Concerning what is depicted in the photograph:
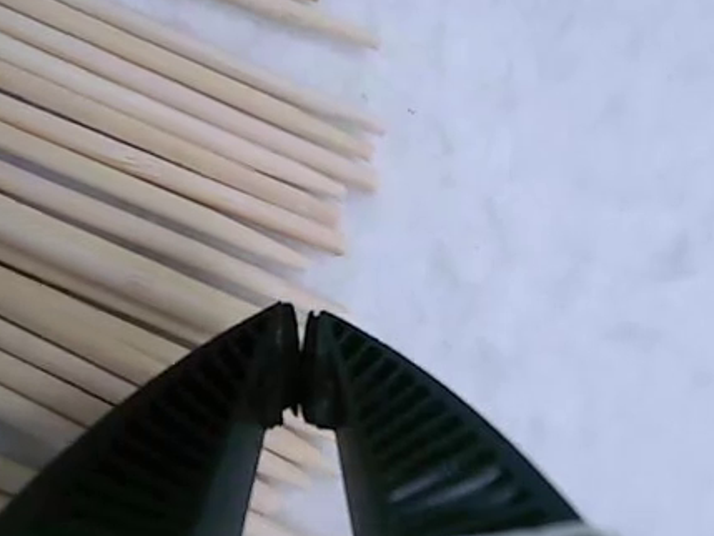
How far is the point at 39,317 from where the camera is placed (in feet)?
0.541

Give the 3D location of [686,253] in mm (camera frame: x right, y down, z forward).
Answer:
(94, -4, 216)

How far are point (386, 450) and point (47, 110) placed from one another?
124mm

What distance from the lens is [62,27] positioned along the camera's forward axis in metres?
0.178

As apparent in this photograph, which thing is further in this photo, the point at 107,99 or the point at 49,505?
the point at 107,99

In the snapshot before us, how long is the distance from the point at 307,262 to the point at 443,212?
40 millimetres

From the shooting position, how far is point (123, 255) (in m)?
0.170

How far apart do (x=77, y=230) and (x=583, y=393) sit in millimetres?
136

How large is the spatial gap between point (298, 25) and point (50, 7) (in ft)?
0.200

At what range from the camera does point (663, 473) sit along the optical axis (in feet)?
0.681

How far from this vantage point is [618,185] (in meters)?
0.214

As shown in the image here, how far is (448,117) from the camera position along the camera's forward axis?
7.98 inches

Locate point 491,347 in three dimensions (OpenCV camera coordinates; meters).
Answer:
(0.036, 0.021, 0.200)

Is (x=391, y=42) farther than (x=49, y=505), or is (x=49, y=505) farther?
(x=391, y=42)

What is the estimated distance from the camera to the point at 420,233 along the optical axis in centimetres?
19.7

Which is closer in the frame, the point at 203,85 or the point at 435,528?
the point at 435,528

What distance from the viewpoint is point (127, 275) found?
169mm

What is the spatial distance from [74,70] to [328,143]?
2.51 inches

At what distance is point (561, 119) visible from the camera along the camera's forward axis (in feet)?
0.698

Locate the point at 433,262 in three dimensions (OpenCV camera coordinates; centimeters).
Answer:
(2.0, -0.2, 19.9)

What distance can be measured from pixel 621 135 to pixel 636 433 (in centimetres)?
8.4
